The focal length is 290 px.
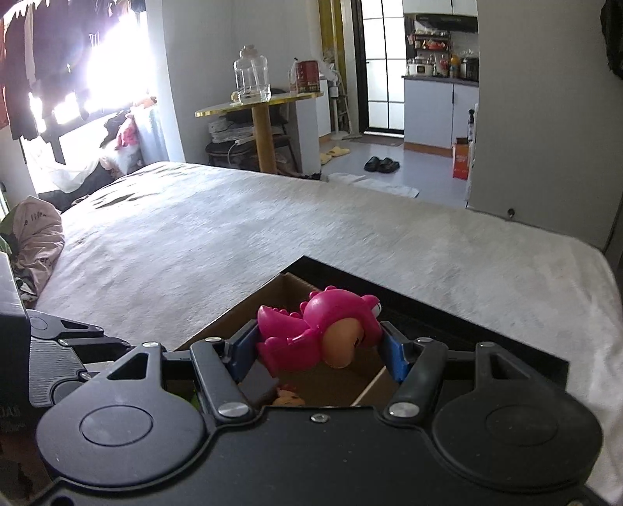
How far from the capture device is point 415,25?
213.0cm

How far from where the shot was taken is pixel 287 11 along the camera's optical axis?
1362mm

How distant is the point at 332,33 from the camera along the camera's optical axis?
254.1cm

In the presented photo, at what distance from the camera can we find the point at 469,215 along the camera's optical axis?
586 mm

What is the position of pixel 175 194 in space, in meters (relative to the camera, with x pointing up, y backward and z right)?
(0.197, -0.852, -0.477)

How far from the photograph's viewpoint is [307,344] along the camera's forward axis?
0.110m

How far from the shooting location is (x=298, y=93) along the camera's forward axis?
40.86 inches

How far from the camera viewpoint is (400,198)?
67.9cm

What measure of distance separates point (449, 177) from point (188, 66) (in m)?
1.968

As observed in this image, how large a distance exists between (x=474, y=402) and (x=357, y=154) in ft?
8.807

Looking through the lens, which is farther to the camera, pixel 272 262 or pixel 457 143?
pixel 457 143

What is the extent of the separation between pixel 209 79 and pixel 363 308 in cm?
194.3

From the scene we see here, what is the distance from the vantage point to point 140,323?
38.3 centimetres

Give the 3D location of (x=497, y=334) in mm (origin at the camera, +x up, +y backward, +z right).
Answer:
(-91, -276, 201)

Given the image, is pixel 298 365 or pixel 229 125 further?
pixel 229 125

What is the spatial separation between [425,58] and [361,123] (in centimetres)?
120.6
